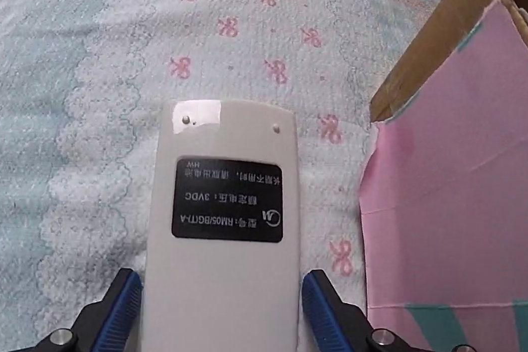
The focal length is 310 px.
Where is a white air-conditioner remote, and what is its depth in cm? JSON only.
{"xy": [217, 342], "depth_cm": 10.6}
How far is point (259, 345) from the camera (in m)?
0.106
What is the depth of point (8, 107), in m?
0.143
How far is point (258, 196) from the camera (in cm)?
12.9
